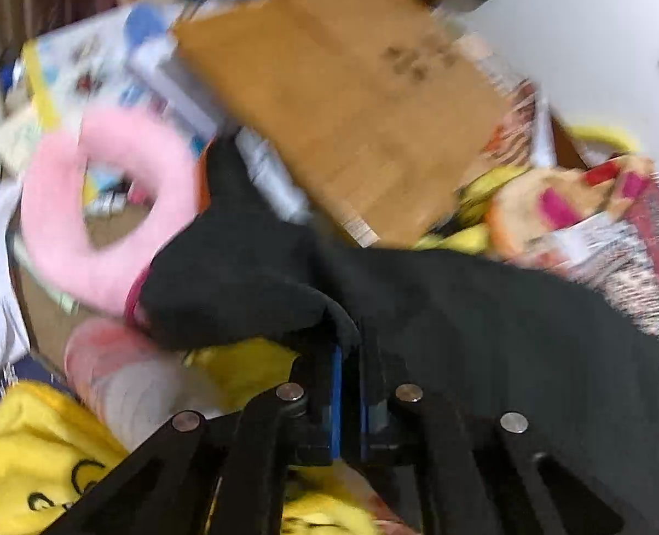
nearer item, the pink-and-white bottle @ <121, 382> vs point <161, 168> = pink-and-white bottle @ <121, 382>
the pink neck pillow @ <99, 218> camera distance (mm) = 275
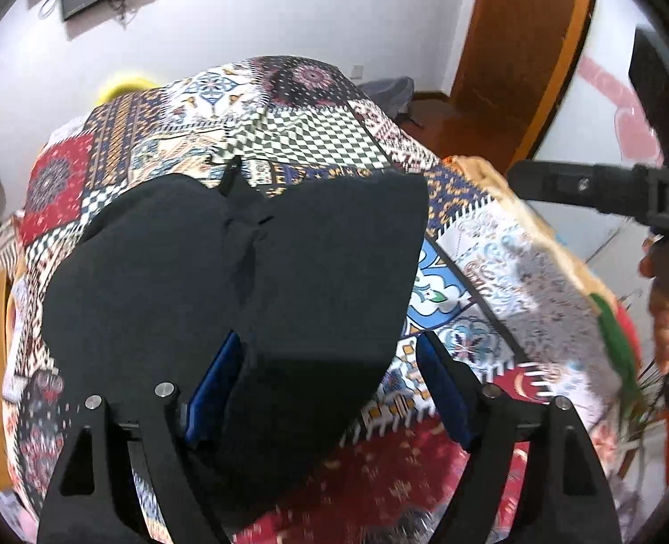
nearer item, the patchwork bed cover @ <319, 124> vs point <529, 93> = patchwork bed cover @ <319, 124>
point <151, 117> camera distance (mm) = 361
